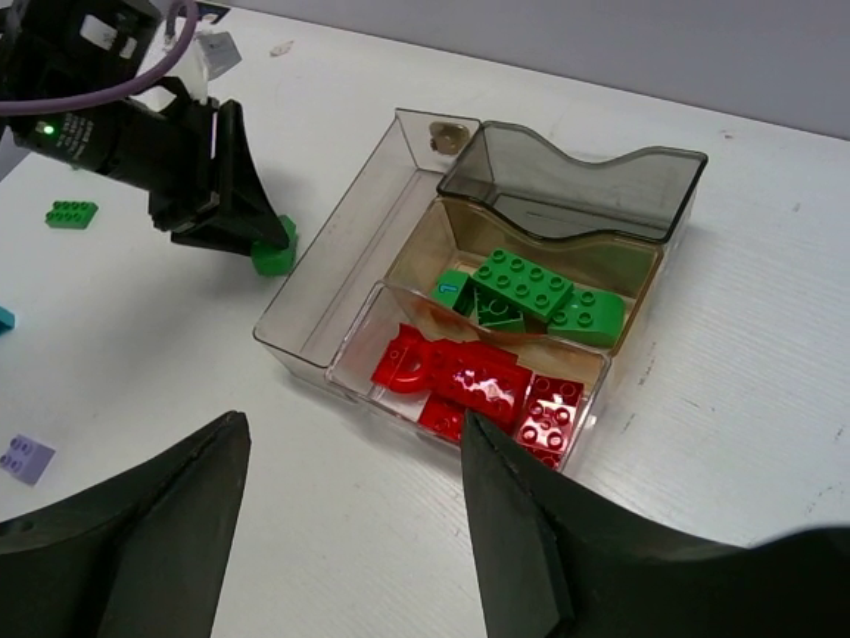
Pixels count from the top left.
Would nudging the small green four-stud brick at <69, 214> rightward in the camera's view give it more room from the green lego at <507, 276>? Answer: no
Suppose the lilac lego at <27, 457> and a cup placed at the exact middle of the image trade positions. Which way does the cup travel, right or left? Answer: left
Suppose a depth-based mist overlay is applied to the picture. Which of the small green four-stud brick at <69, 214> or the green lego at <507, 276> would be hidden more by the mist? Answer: the small green four-stud brick
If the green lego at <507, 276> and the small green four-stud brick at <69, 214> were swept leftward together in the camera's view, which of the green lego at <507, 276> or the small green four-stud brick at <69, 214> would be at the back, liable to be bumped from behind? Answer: the green lego
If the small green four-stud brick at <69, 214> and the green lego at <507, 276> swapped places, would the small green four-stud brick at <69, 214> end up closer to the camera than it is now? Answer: yes
